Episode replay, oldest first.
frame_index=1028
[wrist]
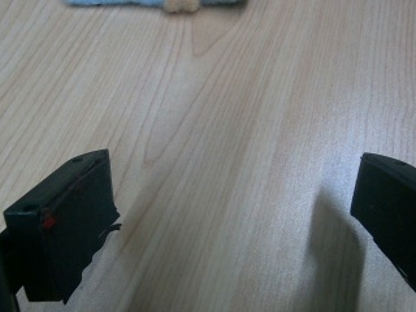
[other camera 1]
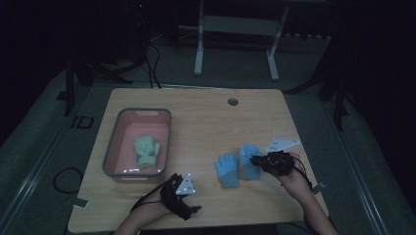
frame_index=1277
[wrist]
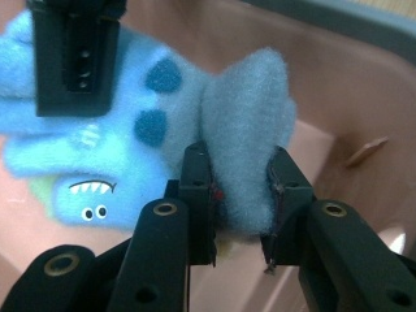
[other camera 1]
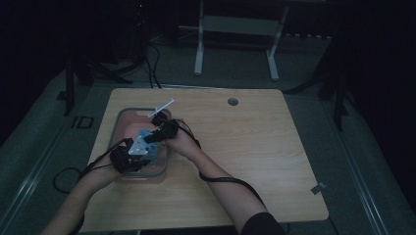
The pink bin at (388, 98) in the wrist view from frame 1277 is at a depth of 10.9 centimeters.
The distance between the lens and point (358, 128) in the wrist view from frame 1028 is 11.9 centimeters.
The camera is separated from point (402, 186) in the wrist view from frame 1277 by 10.0 centimeters.
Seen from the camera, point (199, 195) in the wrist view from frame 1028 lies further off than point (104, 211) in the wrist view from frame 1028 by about 2.5 centimeters.
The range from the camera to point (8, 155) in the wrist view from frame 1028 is 11.9 centimeters.
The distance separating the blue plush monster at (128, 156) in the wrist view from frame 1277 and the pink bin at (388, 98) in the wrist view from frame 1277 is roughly 10.3 centimeters.
